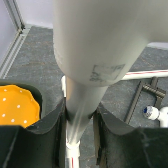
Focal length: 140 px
Prompt: Is distance camera to the spot at (x=72, y=83) smaller than 200 millimetres?
(A) Yes
(B) No
Response: A

Prompt: Depth estimate for the spot at (x=43, y=14), please.
(A) 538 millimetres
(B) 907 millimetres
(C) 189 millimetres
(D) 319 millimetres
Response: A

Prompt: From the camera, how far is the spot at (x=23, y=86)?
(A) 214 millimetres
(B) 372 millimetres
Response: B

Prompt: Let me know the depth of the yellow plate at (x=4, y=105).
(A) 362 millimetres
(B) 879 millimetres
(C) 564 millimetres
Response: A

Prompt: Of the spot at (x=48, y=111) and the spot at (x=14, y=155), is the latter farther from the camera?
(A) No
(B) Yes
Response: A

